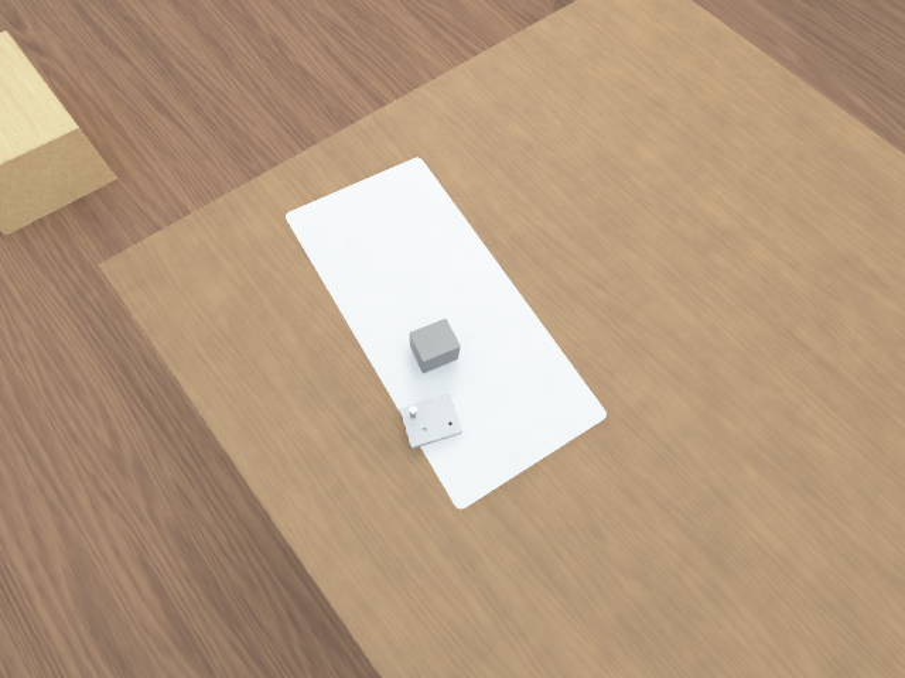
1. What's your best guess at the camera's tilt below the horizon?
66°
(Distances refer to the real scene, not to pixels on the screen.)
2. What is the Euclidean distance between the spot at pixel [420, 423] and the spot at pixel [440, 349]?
3.7 inches
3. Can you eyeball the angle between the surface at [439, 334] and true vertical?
90°
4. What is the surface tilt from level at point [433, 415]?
0°
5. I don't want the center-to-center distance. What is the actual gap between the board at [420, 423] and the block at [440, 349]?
1.5 inches
